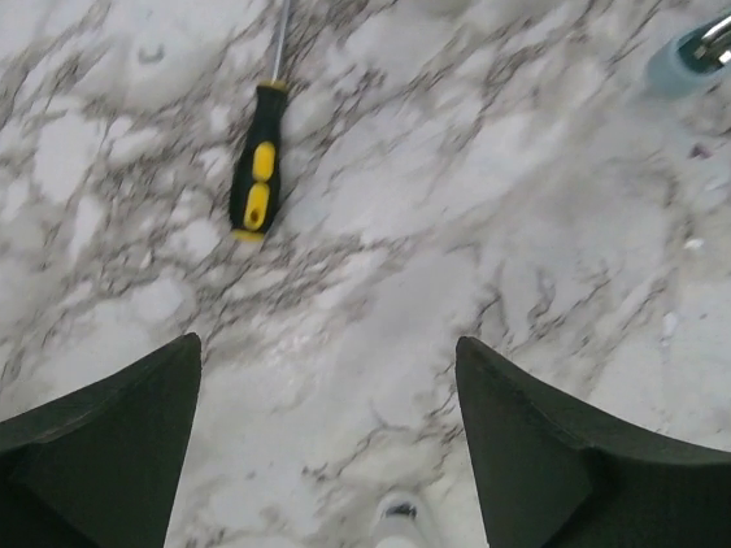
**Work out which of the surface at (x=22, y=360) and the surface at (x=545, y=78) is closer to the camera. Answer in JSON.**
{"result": "surface at (x=545, y=78)"}

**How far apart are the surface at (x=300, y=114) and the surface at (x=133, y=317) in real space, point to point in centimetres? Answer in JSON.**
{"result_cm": 15.4}

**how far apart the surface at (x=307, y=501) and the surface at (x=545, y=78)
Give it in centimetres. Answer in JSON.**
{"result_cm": 26.6}

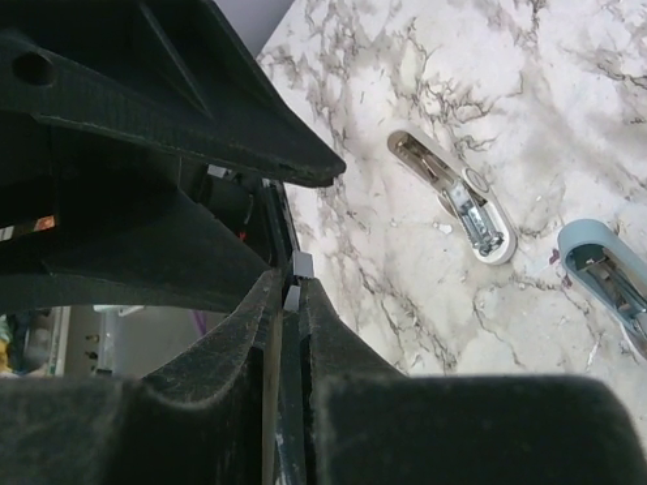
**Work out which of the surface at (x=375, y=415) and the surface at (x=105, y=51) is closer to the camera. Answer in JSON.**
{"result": "surface at (x=375, y=415)"}

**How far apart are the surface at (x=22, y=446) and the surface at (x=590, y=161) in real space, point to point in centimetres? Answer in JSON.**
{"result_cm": 32.2}

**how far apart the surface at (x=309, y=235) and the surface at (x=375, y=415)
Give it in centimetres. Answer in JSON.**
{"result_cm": 47.7}

